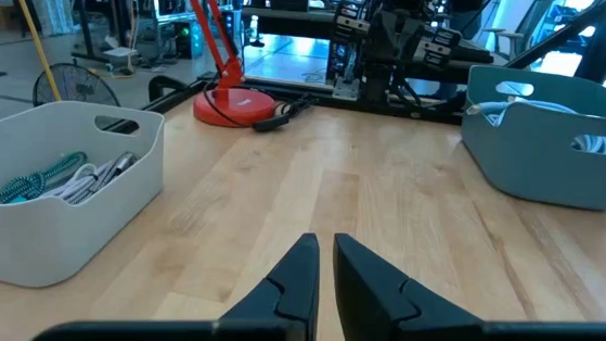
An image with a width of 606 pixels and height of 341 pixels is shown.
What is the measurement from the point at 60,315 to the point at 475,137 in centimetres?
56.2

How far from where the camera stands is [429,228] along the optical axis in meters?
0.38

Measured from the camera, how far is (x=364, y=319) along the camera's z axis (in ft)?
0.24

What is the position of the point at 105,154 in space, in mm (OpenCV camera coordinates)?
(-235, -19, 409)

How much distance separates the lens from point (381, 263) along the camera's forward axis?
0.08m

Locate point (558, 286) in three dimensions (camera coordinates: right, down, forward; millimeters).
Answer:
(232, 105, 320)

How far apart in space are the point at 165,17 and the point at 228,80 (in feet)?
12.55

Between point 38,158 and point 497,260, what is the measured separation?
485 mm

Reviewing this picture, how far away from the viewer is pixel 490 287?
310 mm

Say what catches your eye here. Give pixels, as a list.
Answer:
- thin slit [325,251]

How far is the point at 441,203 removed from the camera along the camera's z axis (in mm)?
431

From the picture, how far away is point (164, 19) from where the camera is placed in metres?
3.81

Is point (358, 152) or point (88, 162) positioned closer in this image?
point (88, 162)

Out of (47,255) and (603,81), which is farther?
(603,81)

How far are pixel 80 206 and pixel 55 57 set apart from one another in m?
4.18

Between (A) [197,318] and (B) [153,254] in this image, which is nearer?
(A) [197,318]

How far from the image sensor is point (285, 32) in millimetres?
1052

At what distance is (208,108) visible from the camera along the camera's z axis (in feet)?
1.96
